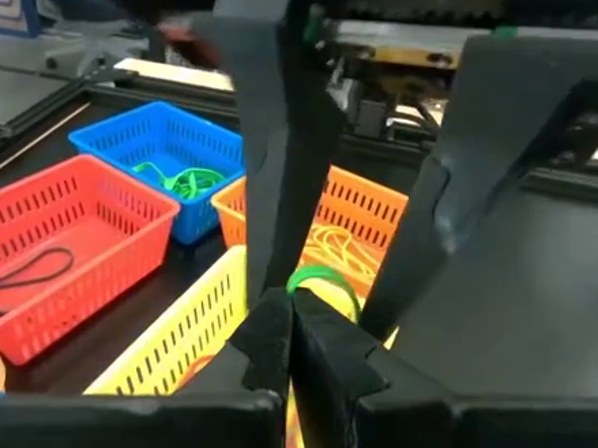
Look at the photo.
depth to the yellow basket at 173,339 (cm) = 24
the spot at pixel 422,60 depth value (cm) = 12
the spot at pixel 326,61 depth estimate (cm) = 13
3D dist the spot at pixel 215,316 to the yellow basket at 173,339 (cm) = 4
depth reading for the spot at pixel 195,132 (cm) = 43
